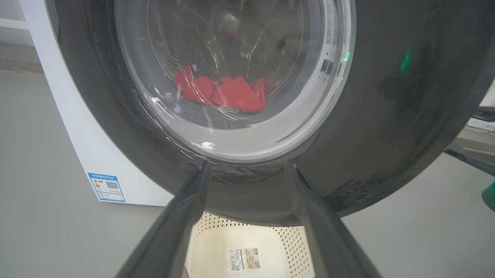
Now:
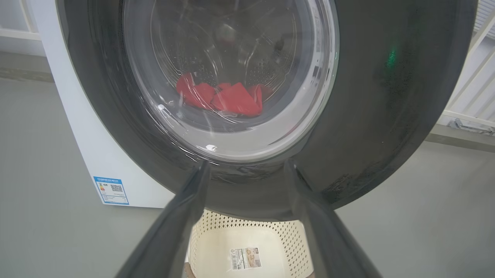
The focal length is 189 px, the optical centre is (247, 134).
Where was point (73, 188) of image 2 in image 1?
[68, 183]
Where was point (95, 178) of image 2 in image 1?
[89, 174]
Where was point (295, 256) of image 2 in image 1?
[296, 258]
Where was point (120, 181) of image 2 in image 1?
[115, 178]
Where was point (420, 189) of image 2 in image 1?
[424, 190]
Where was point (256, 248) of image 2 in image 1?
[255, 249]
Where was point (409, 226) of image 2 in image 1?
[412, 228]
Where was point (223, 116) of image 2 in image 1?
[223, 112]
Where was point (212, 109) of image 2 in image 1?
[212, 104]
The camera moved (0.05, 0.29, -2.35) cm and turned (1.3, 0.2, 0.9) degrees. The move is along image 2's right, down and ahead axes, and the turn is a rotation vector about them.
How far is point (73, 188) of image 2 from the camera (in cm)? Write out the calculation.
Same point in image 1: (68, 183)
Lens distortion: too large to triangulate
Estimated depth ~ 57.9 cm
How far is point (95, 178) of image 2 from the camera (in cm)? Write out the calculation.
Same point in image 1: (89, 174)
Lens distortion: small
Without the rotation = (89, 174) rotated by (-1.3, -0.2, -0.9) degrees = (88, 181)
Parallax in x = 88 - 95 = -7 px, too small to triangulate
Estimated depth ~ 48.0 cm
